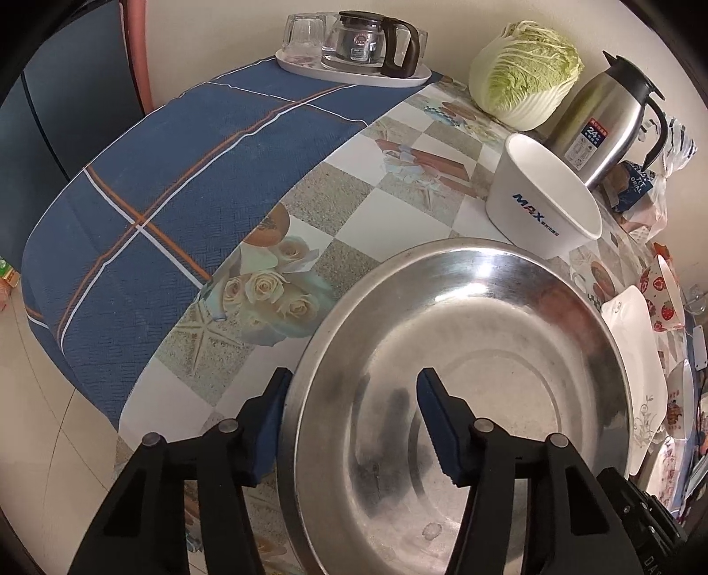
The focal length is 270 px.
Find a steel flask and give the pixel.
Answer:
[606, 120]

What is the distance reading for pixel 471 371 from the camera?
14.5 centimetres

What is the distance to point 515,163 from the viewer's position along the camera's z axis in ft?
0.481

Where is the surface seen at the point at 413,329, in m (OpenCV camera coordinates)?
(0.034, 0.014, 0.147)

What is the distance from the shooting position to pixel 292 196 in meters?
0.180

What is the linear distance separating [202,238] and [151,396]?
105 mm

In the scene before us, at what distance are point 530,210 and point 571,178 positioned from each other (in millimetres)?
101

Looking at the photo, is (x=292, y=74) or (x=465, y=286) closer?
(x=465, y=286)

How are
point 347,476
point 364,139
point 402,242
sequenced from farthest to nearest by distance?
point 364,139
point 402,242
point 347,476

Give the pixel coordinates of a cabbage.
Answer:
(525, 73)

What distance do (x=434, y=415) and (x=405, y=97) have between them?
0.380m

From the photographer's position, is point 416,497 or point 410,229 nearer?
point 416,497

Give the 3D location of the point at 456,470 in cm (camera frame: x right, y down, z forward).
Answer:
(3.0, 4.8, 6.4)

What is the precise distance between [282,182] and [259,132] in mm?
84

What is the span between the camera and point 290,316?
0.477 feet

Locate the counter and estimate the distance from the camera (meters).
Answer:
(398,208), 0.190 meters

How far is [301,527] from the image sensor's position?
0.242ft

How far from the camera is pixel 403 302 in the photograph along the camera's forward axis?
141mm

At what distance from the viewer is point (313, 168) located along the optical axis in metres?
0.195

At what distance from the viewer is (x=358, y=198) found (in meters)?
0.188
